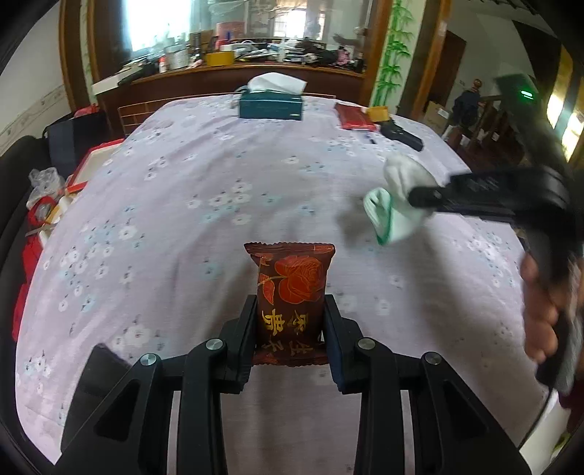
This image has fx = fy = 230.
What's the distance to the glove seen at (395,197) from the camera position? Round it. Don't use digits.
twenty centimetres

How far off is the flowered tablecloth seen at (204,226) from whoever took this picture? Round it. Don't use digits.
twenty-five centimetres

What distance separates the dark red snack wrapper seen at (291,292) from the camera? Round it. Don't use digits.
ten centimetres

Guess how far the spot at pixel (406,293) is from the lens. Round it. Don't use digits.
twenty-two centimetres

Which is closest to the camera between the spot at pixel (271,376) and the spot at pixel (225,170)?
the spot at pixel (271,376)

